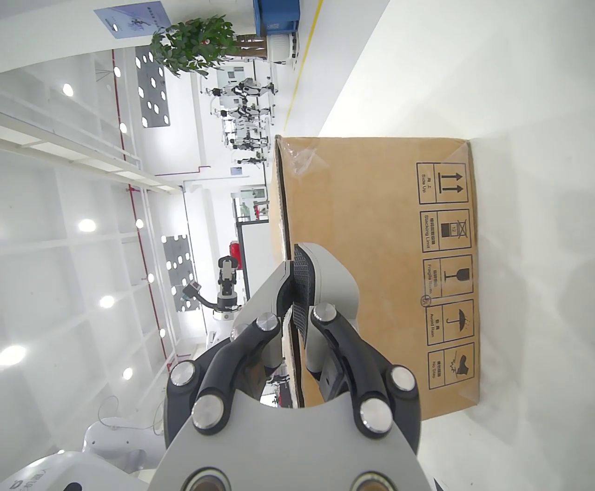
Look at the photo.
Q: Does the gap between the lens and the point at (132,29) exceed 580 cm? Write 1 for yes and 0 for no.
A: 0
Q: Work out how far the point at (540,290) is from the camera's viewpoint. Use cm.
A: 14.5 cm
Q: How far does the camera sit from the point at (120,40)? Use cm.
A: 265.5 cm
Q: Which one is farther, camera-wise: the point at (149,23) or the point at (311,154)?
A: The point at (149,23)
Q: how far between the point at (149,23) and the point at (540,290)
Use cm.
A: 407.4 cm
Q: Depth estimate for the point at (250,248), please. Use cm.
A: 101.1 cm
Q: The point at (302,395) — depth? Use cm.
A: 17.7 cm
